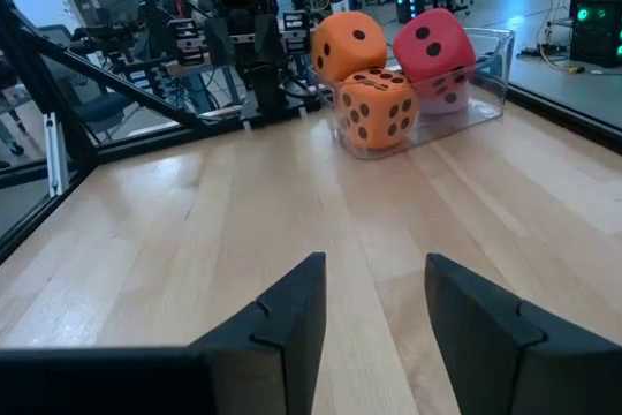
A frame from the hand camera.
How much further along its pointing direction must the tool tip go to reach the level of the dice located at <348, 46>?
Options: 42.2 cm | 86.3 cm
Answer:
42.2 cm
How far must the end effector travel sideways and vertically to aim directly at the dice located at <348, 46>?
Options: 0.7 cm to the left, 7.9 cm up | 0.7 cm to the left, 7.9 cm down
Answer:
0.7 cm to the left, 7.9 cm up
